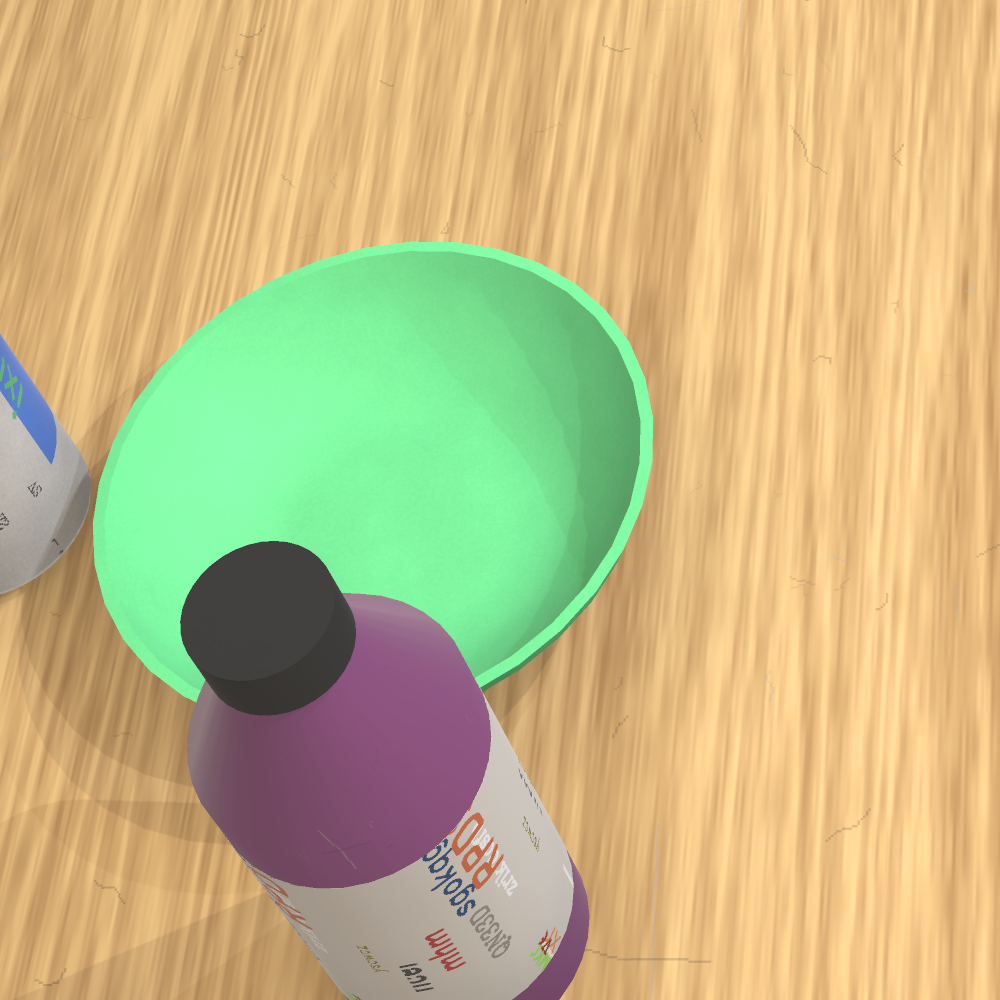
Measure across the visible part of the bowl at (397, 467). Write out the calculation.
Physical span: about 13.8 cm
Opposite edges: (101, 478), (651, 459)
Apparent span = sqrt((651 - 101)^2 + (478 - 459)^2) = 550 px
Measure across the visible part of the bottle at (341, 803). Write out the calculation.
Physical span: about 5.7 cm
Opposite edges: (241, 858), (497, 720)
Apparent span = sqrt((497 - 241)^2 + (858 - 720)^2) = 291 px
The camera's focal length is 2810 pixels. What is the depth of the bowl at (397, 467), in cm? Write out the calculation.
Depth = focal length * physical span / apparent span = 2810 * 13.8 / 550 = 70.5 cm
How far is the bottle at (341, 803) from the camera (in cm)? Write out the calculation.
Depth = focal length * physical span / apparent span = 2810 * 5.7 / 291 = 55.0 cm
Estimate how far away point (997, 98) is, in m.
0.720
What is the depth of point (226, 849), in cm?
65.6
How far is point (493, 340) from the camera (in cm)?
70.1
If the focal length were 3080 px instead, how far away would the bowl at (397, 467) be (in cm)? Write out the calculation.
Depth = focal length * physical span / apparent span = 3080 * 13.8 / 550 = 77.3 cm
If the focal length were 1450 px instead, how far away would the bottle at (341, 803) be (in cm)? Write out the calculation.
Depth = focal length * physical span / apparent span = 1450 * 5.7 / 291 = 28.4 cm
